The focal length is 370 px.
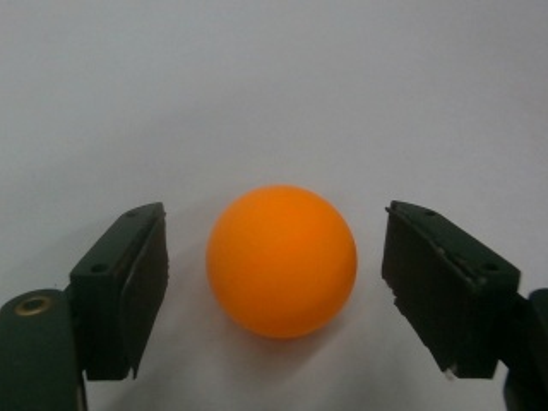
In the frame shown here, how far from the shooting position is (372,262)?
0.434 ft

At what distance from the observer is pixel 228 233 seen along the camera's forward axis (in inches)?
3.56

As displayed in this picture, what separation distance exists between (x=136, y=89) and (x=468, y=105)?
6.35 inches

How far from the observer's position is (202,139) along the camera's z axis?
147 millimetres

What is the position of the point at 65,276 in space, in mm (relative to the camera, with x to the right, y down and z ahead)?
(-63, 21, 106)

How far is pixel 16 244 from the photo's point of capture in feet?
0.354

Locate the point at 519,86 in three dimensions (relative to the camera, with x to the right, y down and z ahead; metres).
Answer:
(0.133, -0.065, 0.214)

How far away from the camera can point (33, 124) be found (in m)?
0.133

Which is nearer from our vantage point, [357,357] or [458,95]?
[357,357]

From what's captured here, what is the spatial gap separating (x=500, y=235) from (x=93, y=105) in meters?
0.169

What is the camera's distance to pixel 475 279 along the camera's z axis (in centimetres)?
6.8

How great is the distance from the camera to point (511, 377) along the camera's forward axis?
67mm

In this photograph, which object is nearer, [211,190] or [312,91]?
[211,190]

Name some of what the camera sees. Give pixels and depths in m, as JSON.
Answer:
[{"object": "orange ball", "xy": [281, 261], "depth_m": 0.086}]

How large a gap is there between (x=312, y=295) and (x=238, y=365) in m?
0.034

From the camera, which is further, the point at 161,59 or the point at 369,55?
the point at 369,55

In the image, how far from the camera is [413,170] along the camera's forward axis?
0.531ft

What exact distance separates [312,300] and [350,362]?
3.5cm
